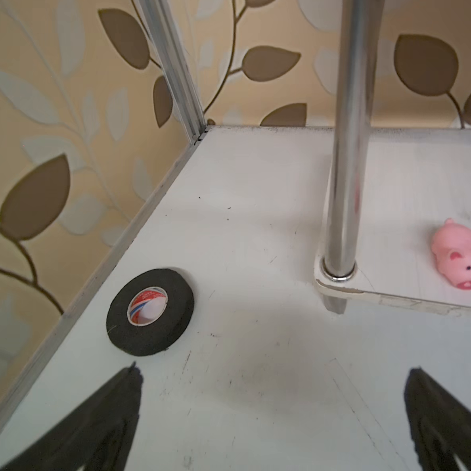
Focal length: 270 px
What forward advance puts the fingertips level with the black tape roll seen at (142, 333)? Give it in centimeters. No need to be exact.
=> 13
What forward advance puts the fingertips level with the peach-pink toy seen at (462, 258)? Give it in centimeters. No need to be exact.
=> 10
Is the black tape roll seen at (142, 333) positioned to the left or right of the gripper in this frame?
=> left
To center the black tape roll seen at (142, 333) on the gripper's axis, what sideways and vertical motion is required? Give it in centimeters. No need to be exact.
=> 13 to the left and 12 down
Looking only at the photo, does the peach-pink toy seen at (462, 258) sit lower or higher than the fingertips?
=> higher
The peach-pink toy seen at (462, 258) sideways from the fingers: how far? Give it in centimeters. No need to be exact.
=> 14 to the right
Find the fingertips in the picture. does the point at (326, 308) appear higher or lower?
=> higher
